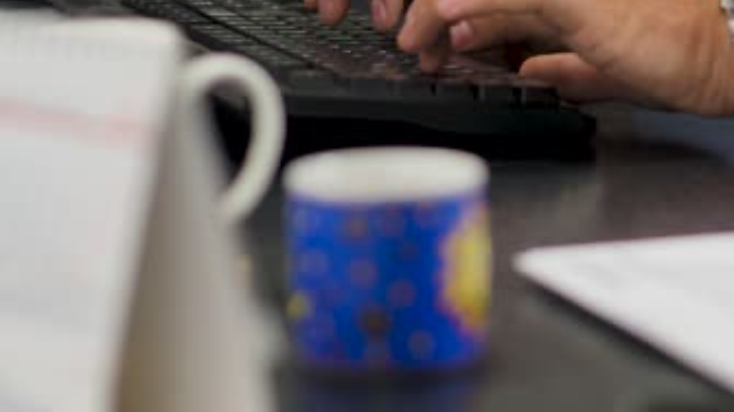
please estimate depth for the blue polka dot mug at (388, 259)
No need to be exact. 4 ft
In this picture, how far from the camera is the black keyboard? No need to be exact. 6 ft
Give me the range from the camera to the spot at (226, 101). No need to be exact. 6 ft
